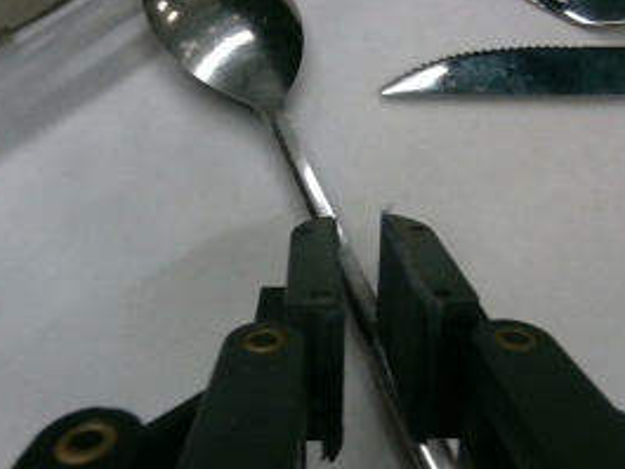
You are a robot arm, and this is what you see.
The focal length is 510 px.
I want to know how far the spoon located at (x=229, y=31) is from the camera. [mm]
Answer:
123
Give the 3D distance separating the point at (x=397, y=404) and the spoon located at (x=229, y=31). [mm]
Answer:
95
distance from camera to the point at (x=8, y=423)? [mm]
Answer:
107
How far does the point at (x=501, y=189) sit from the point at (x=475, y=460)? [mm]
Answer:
75
